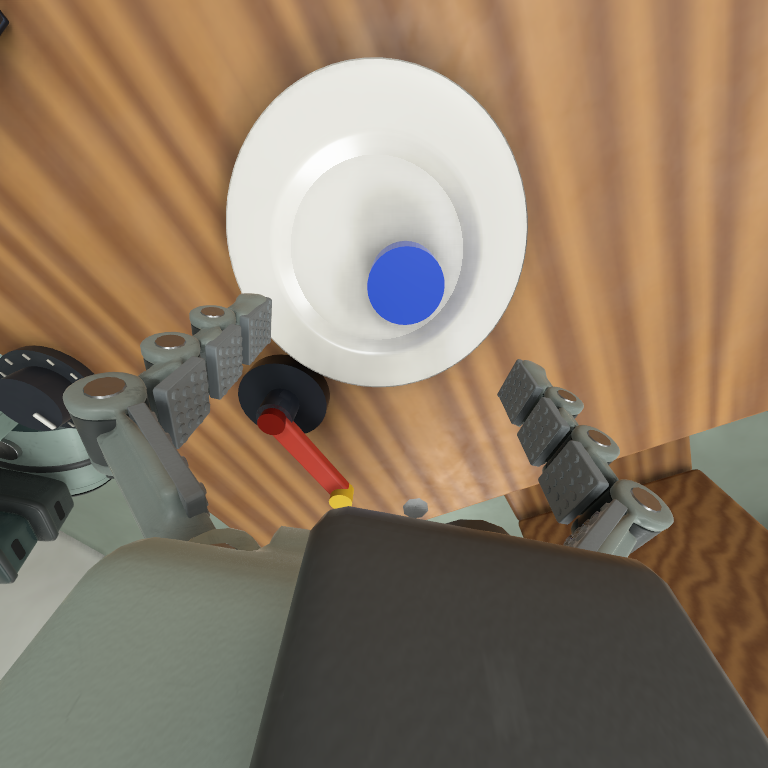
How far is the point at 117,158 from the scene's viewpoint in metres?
0.253

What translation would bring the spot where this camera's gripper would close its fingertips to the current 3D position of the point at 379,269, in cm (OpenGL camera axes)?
(-0.8, 7.8, -10.7)

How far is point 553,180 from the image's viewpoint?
10.01 inches

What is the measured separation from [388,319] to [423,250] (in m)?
0.064

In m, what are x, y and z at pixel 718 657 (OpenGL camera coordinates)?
(0.581, -0.475, -0.535)

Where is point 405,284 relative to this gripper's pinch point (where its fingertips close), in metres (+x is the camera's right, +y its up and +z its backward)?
(0.014, 0.068, -0.113)

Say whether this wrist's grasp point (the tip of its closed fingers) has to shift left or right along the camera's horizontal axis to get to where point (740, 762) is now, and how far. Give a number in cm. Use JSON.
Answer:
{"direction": "right", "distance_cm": 1.6}

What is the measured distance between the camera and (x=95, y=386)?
2.83 inches

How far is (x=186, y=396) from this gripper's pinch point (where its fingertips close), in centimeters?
8.9

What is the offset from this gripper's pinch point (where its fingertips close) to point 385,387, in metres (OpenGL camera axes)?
(-0.003, -0.021, -0.214)

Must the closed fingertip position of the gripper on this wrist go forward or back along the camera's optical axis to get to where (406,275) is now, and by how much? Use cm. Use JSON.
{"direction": "forward", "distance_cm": 10.9}

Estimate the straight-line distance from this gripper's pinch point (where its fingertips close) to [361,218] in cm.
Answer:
17.6

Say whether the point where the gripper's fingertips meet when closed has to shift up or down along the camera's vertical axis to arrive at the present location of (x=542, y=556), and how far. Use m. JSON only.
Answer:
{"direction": "down", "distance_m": 0.031}

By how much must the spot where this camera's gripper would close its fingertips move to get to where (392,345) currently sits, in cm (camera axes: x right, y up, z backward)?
(0.4, 2.4, -17.5)

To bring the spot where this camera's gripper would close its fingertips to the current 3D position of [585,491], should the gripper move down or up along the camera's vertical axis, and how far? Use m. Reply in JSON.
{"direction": "down", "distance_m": 0.049}

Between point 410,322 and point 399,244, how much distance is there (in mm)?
66

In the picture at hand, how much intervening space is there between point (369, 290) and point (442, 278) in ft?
0.205

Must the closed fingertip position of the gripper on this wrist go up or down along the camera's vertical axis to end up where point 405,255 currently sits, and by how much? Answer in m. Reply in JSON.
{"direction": "up", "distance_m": 0.087}

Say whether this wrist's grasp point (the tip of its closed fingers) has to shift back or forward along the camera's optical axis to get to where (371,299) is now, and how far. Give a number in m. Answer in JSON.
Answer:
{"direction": "forward", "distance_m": 0.120}

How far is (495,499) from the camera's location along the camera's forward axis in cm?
160.0
